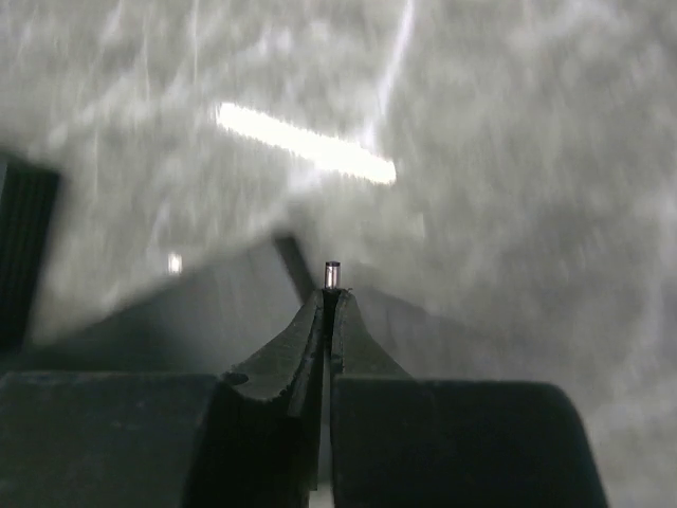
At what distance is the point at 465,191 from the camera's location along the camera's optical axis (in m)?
0.16

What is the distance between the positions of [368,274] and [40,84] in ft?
0.57

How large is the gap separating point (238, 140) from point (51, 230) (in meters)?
0.10

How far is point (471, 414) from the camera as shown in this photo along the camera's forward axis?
0.03 metres

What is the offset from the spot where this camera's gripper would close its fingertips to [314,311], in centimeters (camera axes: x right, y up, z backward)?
(-0.4, 0.1, 2.8)

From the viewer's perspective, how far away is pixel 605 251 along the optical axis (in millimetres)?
154

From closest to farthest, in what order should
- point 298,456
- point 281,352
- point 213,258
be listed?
1. point 298,456
2. point 281,352
3. point 213,258

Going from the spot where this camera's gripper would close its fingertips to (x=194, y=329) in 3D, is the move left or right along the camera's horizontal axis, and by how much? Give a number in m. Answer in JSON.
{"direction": "left", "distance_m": 0.048}

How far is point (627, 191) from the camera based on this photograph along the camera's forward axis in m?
0.15

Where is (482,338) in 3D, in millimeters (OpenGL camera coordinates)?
(55, -34, -166)

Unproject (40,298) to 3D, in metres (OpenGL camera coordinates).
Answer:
(-0.151, -0.023, -0.203)

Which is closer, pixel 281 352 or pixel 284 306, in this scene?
pixel 281 352

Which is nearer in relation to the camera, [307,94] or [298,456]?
[298,456]

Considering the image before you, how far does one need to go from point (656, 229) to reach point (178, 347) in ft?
0.58

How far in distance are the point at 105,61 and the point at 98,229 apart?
0.07 metres

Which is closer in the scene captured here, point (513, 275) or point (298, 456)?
point (298, 456)

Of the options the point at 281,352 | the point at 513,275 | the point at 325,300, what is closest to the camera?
the point at 281,352

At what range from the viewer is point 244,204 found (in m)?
0.18

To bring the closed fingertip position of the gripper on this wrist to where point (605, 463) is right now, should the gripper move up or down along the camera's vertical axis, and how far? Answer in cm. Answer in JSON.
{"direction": "down", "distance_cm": 6.5}

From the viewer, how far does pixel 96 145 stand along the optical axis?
0.19 meters

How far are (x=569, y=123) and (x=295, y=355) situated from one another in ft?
0.43

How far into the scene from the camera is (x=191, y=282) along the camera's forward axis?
0.14 m

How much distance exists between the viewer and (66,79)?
187mm

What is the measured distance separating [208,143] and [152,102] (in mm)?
32

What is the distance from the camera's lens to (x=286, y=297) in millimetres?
142

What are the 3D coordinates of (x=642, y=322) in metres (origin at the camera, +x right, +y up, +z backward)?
(0.111, -0.026, -0.155)

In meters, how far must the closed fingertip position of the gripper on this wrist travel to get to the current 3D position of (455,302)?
0.05
